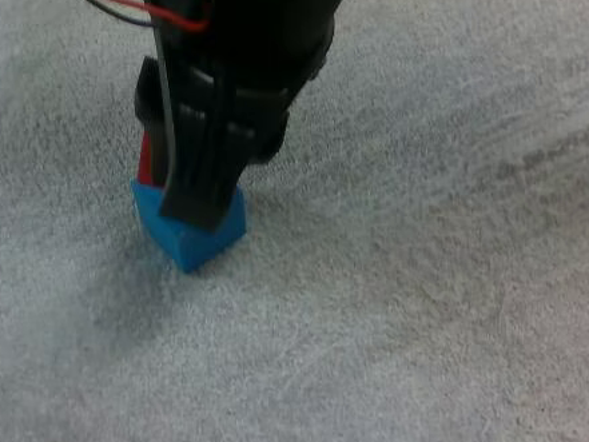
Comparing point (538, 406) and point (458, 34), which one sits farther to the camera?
point (458, 34)

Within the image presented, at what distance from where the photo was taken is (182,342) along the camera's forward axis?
351 millimetres

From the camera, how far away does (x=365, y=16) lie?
43.8 centimetres

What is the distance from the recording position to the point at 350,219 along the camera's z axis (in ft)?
1.251

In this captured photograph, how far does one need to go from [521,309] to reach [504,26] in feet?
0.523

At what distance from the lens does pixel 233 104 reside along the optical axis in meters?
0.253

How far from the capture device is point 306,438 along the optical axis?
0.333 meters

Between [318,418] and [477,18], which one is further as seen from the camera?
[477,18]

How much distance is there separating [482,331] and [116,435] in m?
0.163

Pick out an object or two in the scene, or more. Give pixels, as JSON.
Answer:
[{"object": "blue cube", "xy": [188, 229]}]

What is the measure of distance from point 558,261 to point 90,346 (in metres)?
0.213

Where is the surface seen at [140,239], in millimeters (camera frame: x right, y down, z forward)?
(-71, 9, 374)

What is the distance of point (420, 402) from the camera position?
0.341 m

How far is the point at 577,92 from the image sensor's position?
1.372 feet

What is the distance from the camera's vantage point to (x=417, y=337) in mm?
355

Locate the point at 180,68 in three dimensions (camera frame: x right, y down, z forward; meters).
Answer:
(-0.034, -0.046, 0.248)

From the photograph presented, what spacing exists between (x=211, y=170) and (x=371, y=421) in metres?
0.137

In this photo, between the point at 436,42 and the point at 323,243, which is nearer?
the point at 323,243
